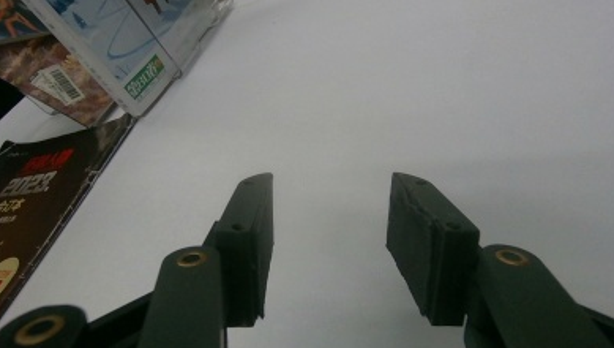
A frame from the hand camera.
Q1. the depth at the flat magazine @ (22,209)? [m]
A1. 0.283 m.

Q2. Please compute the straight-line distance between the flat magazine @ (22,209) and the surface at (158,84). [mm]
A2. 156 mm.

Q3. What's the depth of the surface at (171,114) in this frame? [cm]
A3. 29.1 cm.

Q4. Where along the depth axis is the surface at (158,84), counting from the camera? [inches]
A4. 12.6 in.

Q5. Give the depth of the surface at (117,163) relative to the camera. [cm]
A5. 27.4 cm.

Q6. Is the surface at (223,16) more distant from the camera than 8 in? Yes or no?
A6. Yes.

